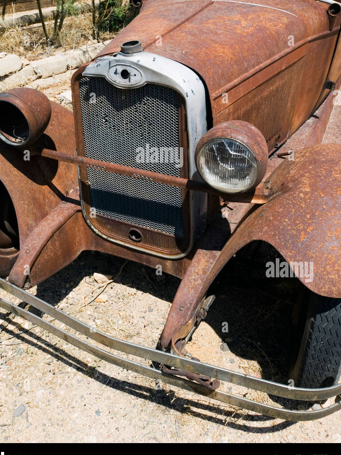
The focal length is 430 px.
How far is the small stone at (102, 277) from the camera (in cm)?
304.9
